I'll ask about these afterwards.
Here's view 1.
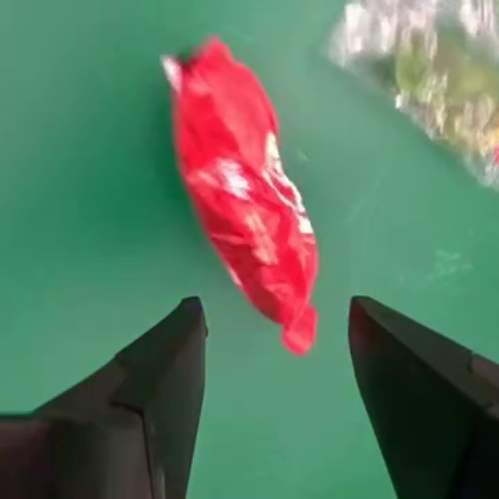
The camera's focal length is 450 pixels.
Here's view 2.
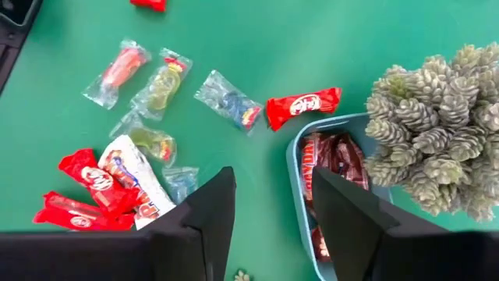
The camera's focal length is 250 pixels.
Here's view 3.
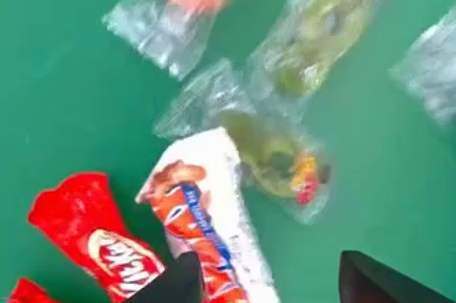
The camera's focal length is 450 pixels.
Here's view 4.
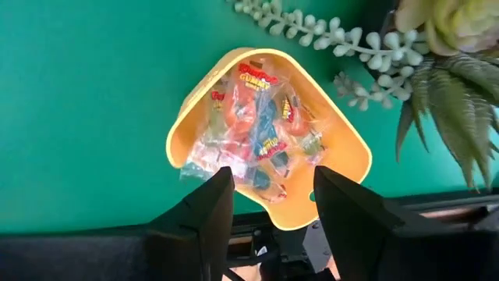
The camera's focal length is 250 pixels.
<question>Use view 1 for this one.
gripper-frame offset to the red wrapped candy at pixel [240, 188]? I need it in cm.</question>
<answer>0.8 cm left, 3.0 cm up, 1.6 cm forward</answer>
